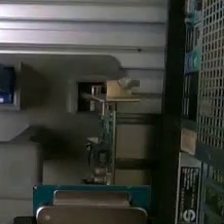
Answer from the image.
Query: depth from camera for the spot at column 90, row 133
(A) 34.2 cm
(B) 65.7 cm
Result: (A) 34.2 cm
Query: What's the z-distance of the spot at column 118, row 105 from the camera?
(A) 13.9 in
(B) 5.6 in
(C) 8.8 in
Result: (A) 13.9 in
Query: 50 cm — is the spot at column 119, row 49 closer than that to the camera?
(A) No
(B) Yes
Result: (B) Yes
